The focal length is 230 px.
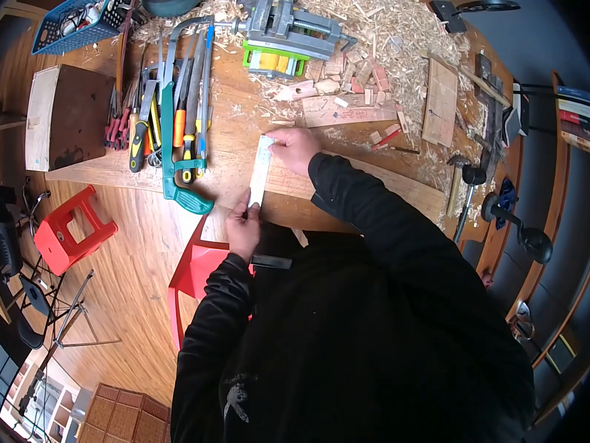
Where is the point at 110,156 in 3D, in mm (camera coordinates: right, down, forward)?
(-439, -156, 396)

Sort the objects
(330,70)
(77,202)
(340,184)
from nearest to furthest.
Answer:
(340,184) → (330,70) → (77,202)

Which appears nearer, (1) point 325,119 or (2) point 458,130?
(1) point 325,119

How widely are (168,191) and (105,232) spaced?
1103 millimetres

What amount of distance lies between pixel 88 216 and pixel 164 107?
111.6 centimetres

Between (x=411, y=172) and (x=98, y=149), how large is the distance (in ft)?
2.562

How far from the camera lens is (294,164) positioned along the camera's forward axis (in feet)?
1.286

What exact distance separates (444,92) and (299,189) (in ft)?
1.621

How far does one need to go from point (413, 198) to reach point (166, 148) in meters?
0.611

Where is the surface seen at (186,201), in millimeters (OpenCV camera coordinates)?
(-228, -41, 441)

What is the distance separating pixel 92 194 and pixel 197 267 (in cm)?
96.1

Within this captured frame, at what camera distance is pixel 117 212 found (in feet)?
3.667

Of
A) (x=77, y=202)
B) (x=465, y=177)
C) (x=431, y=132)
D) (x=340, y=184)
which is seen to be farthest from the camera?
(x=77, y=202)

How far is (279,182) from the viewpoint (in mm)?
486

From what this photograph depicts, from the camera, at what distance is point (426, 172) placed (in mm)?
544

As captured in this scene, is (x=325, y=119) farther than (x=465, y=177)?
No

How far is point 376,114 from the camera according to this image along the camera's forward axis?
459 millimetres

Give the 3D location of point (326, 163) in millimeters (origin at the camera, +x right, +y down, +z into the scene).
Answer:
(53, -94, 365)

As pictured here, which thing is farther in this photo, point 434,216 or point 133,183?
point 434,216

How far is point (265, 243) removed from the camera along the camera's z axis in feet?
2.212

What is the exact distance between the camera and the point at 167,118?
1.231 ft

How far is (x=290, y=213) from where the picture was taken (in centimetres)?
53.1

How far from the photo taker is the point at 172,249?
127.6 cm
